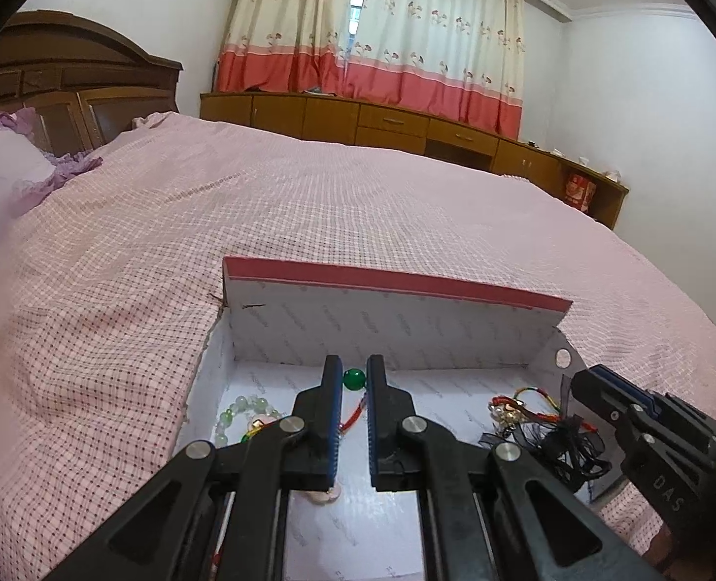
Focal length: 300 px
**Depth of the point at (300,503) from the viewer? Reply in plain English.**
That's 5.1 inches.

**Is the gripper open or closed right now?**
The gripper is slightly open, with a narrow gap between its two fingers.

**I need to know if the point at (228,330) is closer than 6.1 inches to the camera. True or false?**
false

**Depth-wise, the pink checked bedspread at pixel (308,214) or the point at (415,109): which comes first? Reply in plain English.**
The pink checked bedspread at pixel (308,214) is nearer.

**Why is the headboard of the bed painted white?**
It isn't white; it's dark brown.

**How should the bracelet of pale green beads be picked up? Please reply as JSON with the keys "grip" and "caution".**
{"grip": "pinch it gently by a bead or two and lift slowly", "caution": "avoid squeezing hard or tugging, as the string could snap or the beads could chip"}

